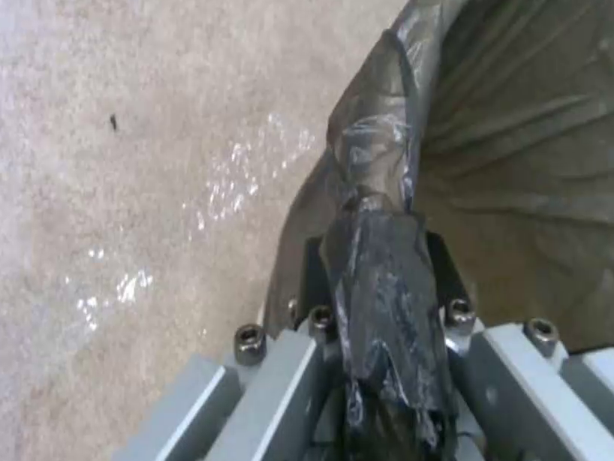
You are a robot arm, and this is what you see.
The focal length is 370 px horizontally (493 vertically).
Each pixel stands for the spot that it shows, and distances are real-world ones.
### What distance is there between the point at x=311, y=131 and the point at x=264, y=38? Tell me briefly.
Somewhere around 8.8 cm.

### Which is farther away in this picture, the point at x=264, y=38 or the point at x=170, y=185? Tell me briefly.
I'd go with the point at x=264, y=38.

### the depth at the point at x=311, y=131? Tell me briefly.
Roughly 37.9 cm.

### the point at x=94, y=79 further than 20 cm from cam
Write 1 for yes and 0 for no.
1

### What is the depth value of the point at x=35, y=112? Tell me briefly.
Depth: 29.2 cm.

